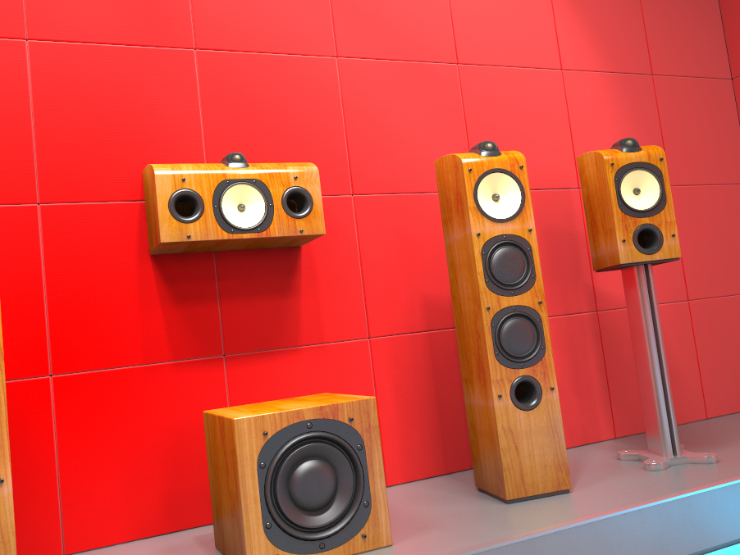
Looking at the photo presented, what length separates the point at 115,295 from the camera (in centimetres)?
217

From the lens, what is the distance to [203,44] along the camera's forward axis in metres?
2.37

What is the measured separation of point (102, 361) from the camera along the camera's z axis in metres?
2.13

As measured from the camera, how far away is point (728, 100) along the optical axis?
3371 millimetres

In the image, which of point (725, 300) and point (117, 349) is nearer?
point (117, 349)

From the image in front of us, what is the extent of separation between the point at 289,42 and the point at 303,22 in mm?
95

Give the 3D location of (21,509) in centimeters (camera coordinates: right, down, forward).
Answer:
(-96, 64, 200)

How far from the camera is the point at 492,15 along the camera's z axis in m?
2.87

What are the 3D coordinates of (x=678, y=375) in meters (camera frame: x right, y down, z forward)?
(1.28, 0.41, 3.04)

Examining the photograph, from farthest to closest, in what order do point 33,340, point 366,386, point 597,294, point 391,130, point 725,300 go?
point 725,300, point 597,294, point 391,130, point 366,386, point 33,340

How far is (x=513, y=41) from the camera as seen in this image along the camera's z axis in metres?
2.90

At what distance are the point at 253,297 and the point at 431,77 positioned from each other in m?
1.08

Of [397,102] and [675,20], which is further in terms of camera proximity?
[675,20]

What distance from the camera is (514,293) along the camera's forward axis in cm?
211

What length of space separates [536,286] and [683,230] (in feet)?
4.46

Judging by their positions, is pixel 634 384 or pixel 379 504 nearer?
pixel 379 504

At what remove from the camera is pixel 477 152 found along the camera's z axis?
2170 mm

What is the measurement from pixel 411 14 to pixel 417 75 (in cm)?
24

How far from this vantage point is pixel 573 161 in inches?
116

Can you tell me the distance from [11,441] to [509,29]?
2299 mm

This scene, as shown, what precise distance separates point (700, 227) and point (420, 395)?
1562 mm

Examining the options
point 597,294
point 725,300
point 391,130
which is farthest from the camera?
point 725,300

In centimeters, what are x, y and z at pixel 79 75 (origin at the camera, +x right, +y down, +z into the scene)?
(-88, -62, 220)
